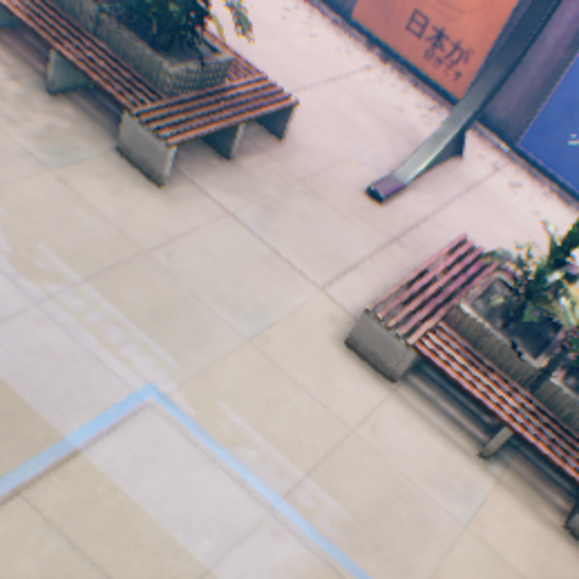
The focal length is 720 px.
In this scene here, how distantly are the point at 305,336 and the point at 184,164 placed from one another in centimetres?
298

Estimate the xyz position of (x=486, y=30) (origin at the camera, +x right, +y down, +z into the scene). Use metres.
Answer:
(3.35, -4.20, 13.19)

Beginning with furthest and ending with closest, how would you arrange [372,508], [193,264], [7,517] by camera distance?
1. [193,264]
2. [372,508]
3. [7,517]

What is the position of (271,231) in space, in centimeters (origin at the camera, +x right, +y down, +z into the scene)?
(-21, -65, 936)

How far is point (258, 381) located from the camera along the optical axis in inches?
291

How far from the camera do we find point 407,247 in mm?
10297

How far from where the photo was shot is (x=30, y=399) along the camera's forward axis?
6244 mm

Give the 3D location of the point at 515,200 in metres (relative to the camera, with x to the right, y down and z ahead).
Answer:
(3.85, -1.41, 12.63)

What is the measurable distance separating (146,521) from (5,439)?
1.34 metres

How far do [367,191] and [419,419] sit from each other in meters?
4.10

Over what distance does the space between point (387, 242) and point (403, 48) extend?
17.8 ft

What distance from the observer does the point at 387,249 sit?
10066 millimetres

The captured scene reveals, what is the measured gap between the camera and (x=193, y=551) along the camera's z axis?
568 cm

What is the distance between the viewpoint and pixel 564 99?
12.8 m

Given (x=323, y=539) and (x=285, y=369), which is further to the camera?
(x=285, y=369)

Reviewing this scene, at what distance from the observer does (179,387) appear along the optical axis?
22.8ft

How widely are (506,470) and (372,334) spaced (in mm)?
2157

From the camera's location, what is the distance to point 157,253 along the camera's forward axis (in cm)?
826

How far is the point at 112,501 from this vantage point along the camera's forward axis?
5.77 m

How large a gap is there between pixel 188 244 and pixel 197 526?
3.68 meters

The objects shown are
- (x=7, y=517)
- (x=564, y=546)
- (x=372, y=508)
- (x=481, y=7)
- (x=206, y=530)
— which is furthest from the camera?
(x=481, y=7)

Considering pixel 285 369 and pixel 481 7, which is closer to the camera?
pixel 285 369
